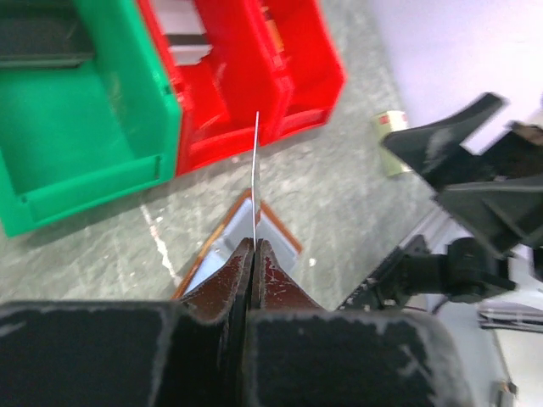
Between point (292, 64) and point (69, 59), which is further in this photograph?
point (292, 64)

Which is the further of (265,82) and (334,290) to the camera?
(334,290)

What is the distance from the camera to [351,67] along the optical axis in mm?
574

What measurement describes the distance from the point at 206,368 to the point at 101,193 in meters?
0.216

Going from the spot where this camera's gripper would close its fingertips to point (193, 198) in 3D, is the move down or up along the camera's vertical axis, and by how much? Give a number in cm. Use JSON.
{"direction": "up", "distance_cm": 2.5}

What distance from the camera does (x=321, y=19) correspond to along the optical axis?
0.392 meters

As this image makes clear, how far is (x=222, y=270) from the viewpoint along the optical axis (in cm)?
10.2

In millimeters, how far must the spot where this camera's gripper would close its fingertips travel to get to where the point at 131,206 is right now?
179

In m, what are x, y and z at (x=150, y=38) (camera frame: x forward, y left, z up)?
(0.232, 0.085, 0.118)

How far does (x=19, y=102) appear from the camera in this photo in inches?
9.43

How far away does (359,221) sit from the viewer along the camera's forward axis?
1.648 feet

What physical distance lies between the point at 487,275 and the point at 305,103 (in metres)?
0.330

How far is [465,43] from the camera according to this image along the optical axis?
629 millimetres

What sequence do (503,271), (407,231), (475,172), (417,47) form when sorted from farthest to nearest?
1. (417,47)
2. (407,231)
3. (503,271)
4. (475,172)

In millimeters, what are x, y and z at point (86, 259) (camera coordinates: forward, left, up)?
(251, 140, -41)

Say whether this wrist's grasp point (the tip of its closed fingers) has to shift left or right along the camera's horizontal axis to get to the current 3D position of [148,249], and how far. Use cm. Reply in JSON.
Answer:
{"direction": "left", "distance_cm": 10.6}

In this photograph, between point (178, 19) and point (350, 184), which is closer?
point (178, 19)

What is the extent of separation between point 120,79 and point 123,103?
0.019m

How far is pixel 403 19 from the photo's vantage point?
685 millimetres

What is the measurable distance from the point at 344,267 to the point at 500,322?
52.8cm

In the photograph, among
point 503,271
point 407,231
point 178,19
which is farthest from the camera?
point 407,231

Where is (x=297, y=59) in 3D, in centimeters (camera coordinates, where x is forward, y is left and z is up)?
(42.9, -3.4, 18.9)

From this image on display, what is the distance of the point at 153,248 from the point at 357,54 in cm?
50.9

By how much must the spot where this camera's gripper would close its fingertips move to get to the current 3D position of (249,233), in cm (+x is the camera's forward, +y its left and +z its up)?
(20.9, 2.4, -1.1)

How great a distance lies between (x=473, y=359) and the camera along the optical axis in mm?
703

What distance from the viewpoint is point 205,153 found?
292 mm

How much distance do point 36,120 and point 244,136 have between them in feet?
0.551
